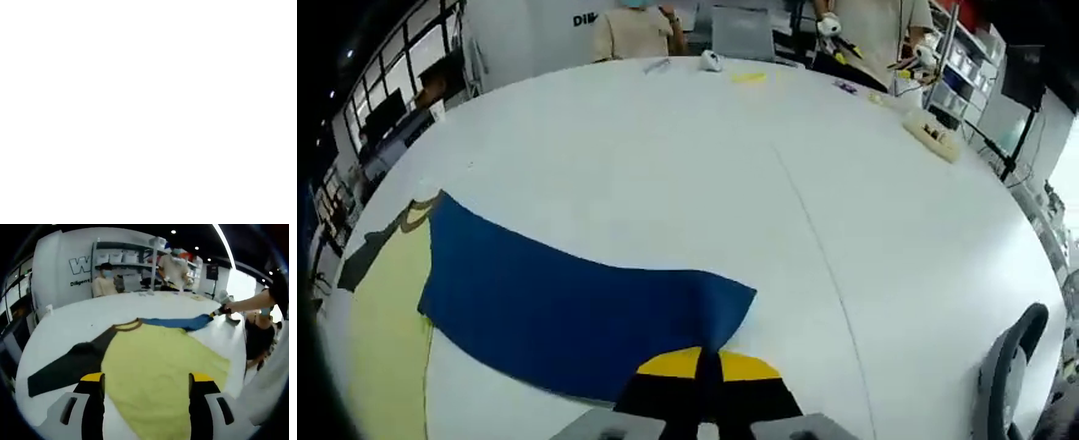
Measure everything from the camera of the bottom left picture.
Measured from the camera, the dark sleeve seen at (68, 368) is 19.5 cm away.
Pixel (68, 326) has a depth from the camera of 37.0 cm.
From the dark sleeve seen at (68, 368) to the collar seen at (126, 325) it is 28.8 cm.
In camera coordinates, the garment seen at (158, 372) has a depth of 22.8 cm.
Between pixel (214, 309) and pixel (222, 334), the greater distance from the camera belongs to pixel (214, 309).
In the depth comparison of pixel (74, 294) and the collar seen at (126, 325), the closer one is the collar seen at (126, 325).
Going straight from pixel (68, 326) to the garment seen at (158, 372) covers 47.5 cm.
The distance from the camera to pixel (191, 328) is 42.5 cm.
